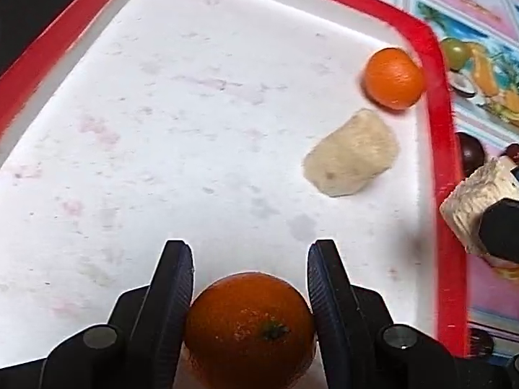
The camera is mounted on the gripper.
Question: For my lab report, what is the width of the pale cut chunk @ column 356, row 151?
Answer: 0.027 m.

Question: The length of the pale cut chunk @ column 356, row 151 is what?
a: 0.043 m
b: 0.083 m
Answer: a

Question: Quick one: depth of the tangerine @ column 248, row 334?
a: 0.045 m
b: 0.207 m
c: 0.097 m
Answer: c

